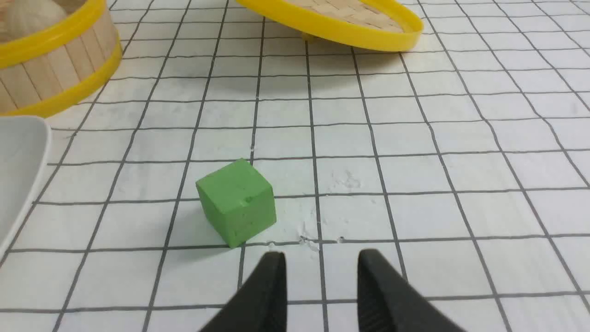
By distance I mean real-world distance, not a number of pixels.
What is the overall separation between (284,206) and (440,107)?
172 mm

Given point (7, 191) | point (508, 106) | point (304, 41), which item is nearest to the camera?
point (7, 191)

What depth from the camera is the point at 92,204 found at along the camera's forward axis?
28.6cm

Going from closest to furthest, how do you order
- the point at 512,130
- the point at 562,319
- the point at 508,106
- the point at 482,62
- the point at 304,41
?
1. the point at 562,319
2. the point at 512,130
3. the point at 508,106
4. the point at 482,62
5. the point at 304,41

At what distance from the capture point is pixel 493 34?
459mm

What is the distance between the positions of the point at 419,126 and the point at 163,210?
8.22 inches

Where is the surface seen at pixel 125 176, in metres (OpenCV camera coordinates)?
(-0.129, 0.002, 0.305)

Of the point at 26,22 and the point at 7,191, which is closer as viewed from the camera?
the point at 7,191

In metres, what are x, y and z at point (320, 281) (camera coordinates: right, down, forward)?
(0.010, 0.062, 0.240)

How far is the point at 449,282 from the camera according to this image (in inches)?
9.41

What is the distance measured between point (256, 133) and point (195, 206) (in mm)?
85

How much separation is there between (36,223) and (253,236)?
144mm

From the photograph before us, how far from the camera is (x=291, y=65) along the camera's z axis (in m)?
0.417

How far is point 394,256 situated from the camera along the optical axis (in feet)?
0.827

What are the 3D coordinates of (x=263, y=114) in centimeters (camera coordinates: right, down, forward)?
(-3.5, -5.1, 35.9)

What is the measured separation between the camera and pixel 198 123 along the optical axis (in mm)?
350

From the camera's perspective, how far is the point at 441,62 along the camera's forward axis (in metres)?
0.416

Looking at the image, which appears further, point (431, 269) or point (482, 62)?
point (482, 62)

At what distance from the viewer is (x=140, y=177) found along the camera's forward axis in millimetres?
304

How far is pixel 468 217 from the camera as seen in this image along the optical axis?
0.273m

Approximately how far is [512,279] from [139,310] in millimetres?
209

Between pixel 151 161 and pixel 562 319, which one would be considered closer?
pixel 562 319

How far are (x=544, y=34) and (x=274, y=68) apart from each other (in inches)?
11.75
